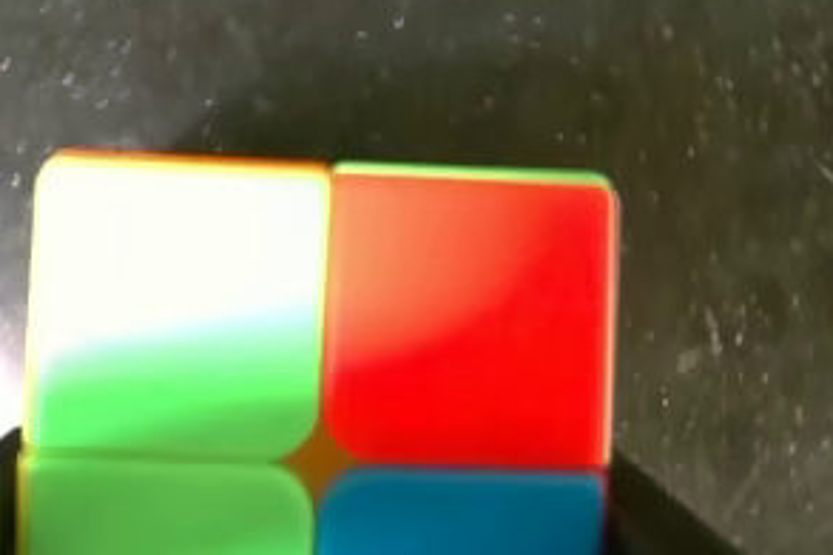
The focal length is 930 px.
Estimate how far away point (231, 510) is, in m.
0.079
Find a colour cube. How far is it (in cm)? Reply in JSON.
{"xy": [322, 331], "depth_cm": 7.8}
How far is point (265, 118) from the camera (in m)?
0.131
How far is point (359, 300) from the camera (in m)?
0.079
